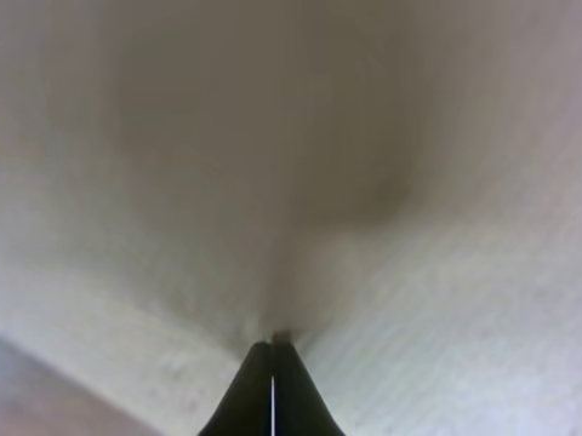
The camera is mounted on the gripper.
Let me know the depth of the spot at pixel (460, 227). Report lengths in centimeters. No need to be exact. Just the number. 8
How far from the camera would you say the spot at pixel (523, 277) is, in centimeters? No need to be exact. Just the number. 8
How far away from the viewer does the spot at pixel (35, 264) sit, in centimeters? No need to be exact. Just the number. 9
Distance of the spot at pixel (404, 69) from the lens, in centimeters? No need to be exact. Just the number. 7
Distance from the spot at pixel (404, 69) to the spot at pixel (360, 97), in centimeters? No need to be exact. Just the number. 1
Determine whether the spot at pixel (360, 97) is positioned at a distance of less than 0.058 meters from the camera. no
